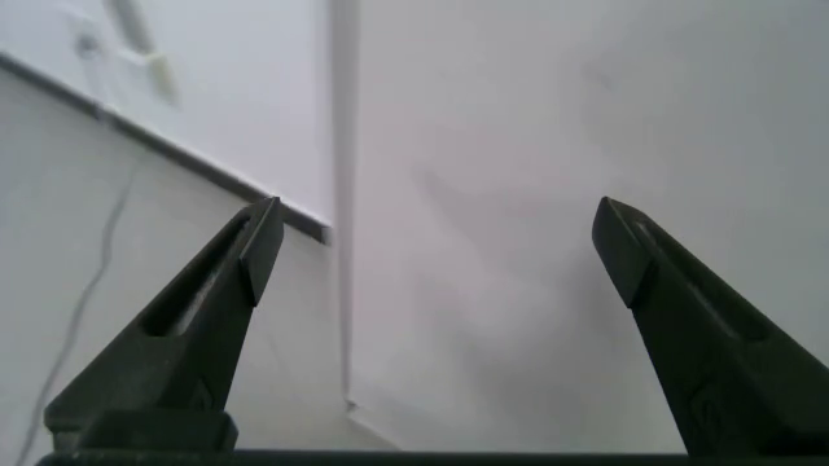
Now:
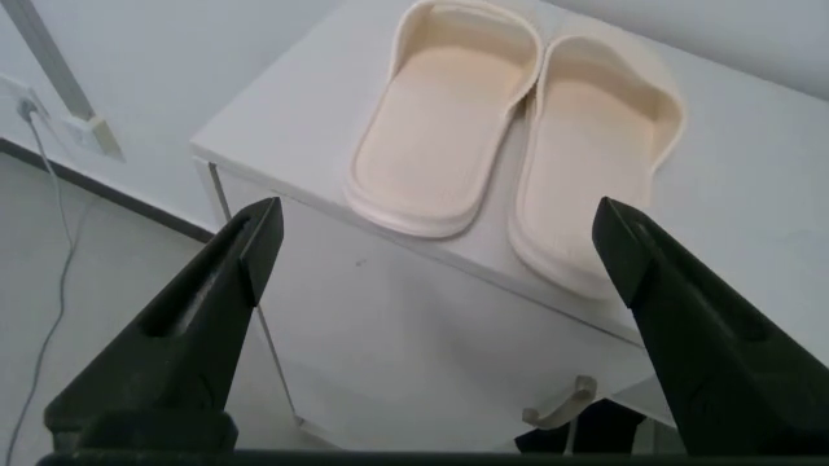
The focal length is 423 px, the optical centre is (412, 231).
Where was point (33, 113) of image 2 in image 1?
[91, 52]
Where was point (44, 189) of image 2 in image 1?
[97, 142]
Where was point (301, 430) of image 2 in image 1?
[347, 418]
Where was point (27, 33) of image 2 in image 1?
out of view
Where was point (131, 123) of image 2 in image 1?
[191, 54]
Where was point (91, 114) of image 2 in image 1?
[150, 47]
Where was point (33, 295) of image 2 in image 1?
[76, 248]
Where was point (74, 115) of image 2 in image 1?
[131, 48]
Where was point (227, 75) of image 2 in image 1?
out of view
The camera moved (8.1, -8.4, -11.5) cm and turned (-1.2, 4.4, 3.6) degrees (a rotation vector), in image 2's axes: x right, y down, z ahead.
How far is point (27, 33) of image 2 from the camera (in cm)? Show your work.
Match in image 1: out of view, so can't triangulate
Depth ~ 67.2 cm
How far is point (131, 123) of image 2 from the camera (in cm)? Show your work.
Match in image 1: (191, 54)
Lens distortion: small
Without the rotation = (191, 54) rotated by (1.2, -4.4, -3.6) degrees = (134, 51)
Shift in y = 51 - 123 = -72 px
Pixels from centre = 51 - 231 = -180 px
Depth = (focal length * move down - pixels from centre * move ahead) / shift = (423 * (-8.4) - (-180) * (-11.5)) / (-72) = (-3553.2 - 2070) / (-72) = -5623.2 / (-72) = 78.1 cm
